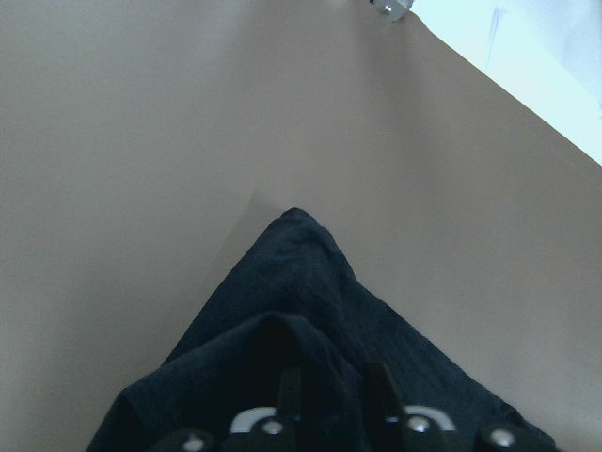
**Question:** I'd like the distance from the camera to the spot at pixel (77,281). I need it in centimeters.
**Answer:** 24.3

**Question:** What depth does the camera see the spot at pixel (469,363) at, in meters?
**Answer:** 0.375

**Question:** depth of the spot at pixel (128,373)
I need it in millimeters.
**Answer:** 244

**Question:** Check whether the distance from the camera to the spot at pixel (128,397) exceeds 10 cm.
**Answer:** Yes

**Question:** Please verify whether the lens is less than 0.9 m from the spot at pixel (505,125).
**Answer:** Yes

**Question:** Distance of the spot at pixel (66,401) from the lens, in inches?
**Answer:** 8.9

